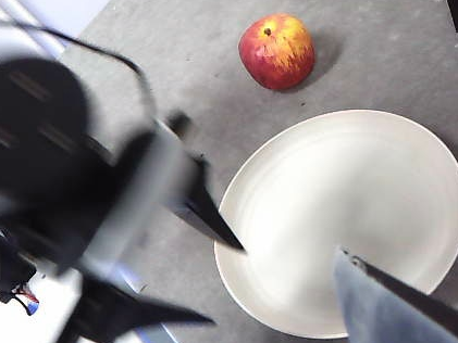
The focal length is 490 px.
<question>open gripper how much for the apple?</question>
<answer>Around 6.8 cm</answer>
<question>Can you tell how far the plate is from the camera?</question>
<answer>Around 41.3 cm</answer>
